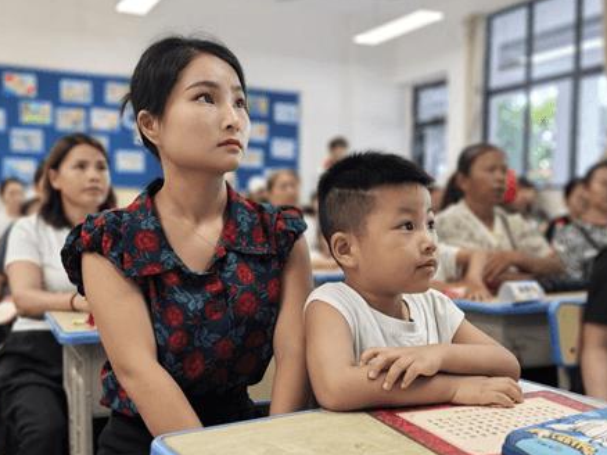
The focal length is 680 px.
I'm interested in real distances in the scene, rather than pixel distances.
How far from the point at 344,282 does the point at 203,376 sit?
29 cm

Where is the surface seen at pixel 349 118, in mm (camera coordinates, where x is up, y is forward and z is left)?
(1400, 8880, -594)

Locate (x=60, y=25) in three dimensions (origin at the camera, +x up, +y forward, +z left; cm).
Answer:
(204, 685, 247)

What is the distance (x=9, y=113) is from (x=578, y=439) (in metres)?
7.05

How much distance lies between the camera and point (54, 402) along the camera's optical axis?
5.94 ft

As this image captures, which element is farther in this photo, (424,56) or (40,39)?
(424,56)

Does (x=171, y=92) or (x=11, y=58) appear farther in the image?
(x=11, y=58)

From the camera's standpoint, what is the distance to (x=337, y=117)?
8.79 metres

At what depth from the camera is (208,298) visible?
1122 mm

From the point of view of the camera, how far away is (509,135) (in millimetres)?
7722

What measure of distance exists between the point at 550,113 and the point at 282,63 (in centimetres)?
313

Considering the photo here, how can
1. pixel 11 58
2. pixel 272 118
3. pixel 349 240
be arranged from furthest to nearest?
pixel 272 118, pixel 11 58, pixel 349 240

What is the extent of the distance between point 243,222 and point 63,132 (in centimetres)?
643

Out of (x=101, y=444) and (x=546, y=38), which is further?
(x=546, y=38)

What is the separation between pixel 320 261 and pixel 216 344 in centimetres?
234

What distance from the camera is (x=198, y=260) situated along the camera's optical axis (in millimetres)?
1157

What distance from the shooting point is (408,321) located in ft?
3.83

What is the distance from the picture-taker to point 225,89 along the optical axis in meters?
1.14

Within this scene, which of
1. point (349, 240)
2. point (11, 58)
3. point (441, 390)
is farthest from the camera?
point (11, 58)

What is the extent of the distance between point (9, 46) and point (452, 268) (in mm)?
5833

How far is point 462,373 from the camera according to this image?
1.03 metres

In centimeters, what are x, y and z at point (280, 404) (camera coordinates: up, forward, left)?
(-29, 111, 4)

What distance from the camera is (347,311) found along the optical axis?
3.54 feet
